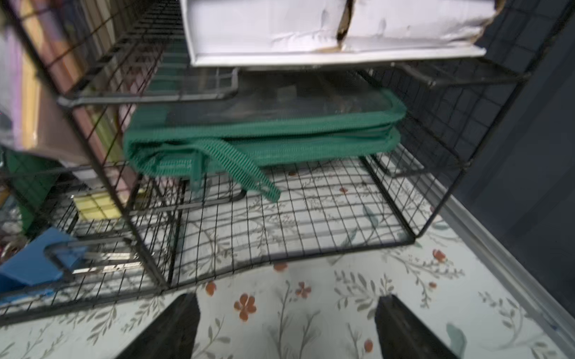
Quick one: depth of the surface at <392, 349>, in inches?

3.6

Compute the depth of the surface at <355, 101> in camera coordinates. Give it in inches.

6.5

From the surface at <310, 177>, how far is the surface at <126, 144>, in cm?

19.3

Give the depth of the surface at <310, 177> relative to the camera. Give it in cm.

27.9

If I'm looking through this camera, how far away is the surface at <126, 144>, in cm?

11.8

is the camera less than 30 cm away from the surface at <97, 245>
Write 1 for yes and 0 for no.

1

